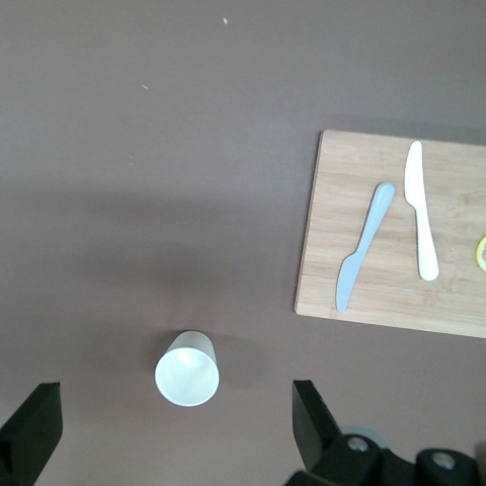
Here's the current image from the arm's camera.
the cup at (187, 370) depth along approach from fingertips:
340 millimeters.
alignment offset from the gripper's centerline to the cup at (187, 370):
6 millimeters left, then 147 millimeters down.
